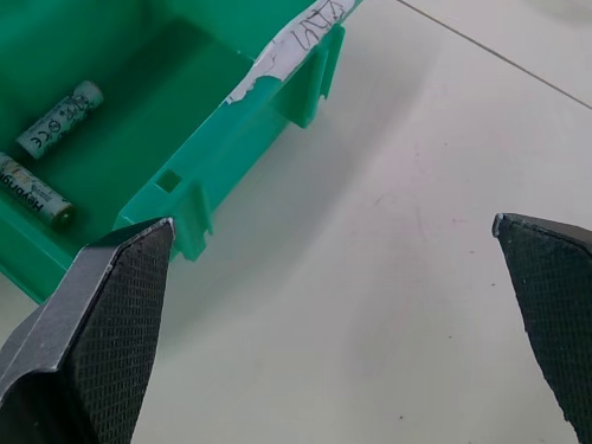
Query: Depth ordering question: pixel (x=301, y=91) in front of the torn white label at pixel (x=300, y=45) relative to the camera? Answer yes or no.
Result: no
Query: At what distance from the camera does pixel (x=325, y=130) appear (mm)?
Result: around 259 mm
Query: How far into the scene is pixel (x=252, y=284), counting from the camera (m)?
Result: around 0.220 m
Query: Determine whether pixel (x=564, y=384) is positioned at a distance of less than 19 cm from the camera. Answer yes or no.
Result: yes
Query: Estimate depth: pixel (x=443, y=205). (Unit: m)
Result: around 0.251 m
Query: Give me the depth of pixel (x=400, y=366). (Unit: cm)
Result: around 21.4 cm
